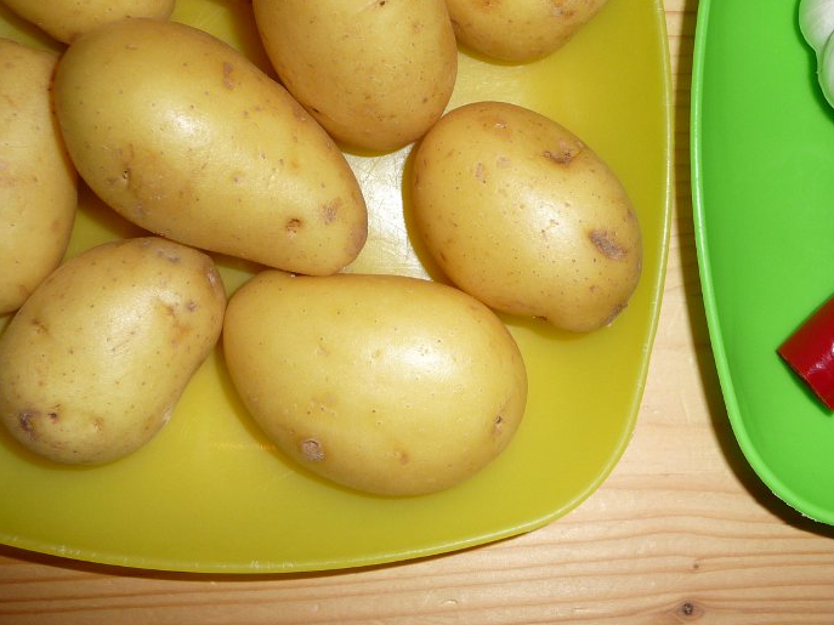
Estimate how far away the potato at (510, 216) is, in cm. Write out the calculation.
Edges: (412, 216), (637, 218)
Actual size: about 5.3 cm
Size in the image = sqrt((637 - 412)^2 + (218 - 216)^2) = 225 px
Focal length: about 1010 px
Distance from the camera = focal length * actual size / size in the image = 1010 * 5.3 / 225 = 23.8 cm
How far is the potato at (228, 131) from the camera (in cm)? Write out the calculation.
Edges: (70, 46), (347, 267)
Actual size: about 8.0 cm
Size in the image = sqrt((347 - 70)^2 + (267 - 46)^2) = 354 px
Distance from the camera = focal length * actual size / size in the image = 1010 * 8.0 / 354 = 22.8 cm
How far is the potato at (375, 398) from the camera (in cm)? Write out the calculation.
Edges: (231, 384), (528, 384)
Actual size: about 6.8 cm
Size in the image = 528 - 231 = 297 px
Distance from the camera = focal length * actual size / size in the image = 1010 * 6.8 / 297 = 23.1 cm
